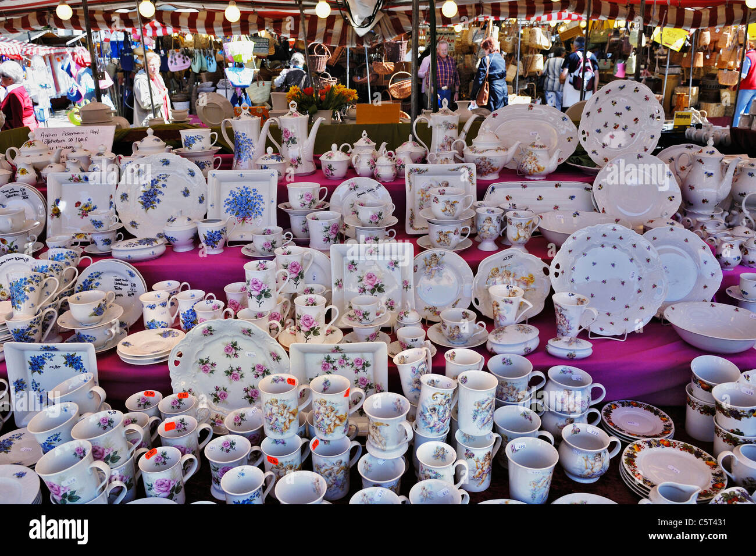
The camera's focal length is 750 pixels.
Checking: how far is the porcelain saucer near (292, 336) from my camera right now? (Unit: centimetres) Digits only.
172.6
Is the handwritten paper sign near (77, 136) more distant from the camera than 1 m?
Yes.
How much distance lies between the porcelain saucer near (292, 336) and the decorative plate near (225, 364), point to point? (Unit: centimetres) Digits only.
16.8
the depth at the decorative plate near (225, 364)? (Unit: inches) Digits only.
64.8
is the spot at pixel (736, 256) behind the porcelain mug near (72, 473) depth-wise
Yes.
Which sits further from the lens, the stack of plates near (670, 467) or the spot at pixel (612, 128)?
spot at pixel (612, 128)
